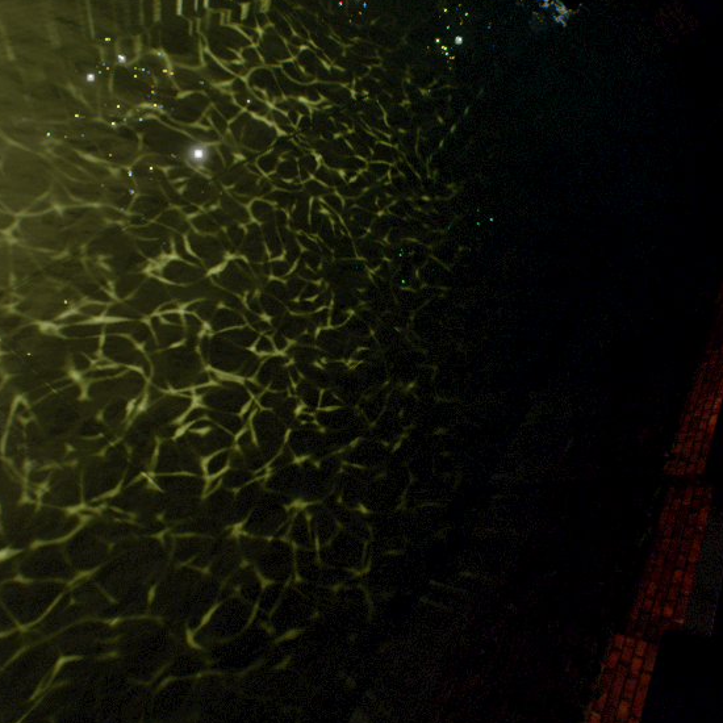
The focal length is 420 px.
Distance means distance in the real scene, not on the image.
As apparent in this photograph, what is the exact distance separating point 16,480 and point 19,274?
2910 millimetres

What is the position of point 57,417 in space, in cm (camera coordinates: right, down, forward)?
(-424, 78, 594)

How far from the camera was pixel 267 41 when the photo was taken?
8.89 m

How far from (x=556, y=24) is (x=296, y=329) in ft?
23.8

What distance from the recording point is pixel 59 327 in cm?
633

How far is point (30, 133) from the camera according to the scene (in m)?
6.45

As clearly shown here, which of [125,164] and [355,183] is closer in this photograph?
[125,164]

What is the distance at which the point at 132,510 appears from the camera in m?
5.98

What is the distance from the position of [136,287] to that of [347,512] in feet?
16.7

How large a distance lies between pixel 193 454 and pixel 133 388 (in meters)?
1.36

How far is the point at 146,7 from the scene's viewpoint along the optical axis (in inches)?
278

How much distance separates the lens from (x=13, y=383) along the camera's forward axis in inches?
231

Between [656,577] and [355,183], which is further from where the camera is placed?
[355,183]

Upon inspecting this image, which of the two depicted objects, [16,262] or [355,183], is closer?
[16,262]

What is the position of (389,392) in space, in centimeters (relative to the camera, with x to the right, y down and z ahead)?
(54, 59, 806)

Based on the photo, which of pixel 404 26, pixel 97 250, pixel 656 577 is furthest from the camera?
pixel 404 26

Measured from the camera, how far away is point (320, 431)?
24.3 feet

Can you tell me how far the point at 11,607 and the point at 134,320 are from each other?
13.5 ft

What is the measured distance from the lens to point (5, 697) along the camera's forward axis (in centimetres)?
505

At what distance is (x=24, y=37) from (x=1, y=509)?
6.55 meters

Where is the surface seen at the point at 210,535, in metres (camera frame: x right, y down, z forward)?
(-2.23, 2.58, 6.27)

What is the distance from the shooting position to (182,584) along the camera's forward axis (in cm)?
595

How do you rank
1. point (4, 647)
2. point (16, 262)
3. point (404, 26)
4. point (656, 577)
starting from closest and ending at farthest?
point (656, 577), point (4, 647), point (16, 262), point (404, 26)
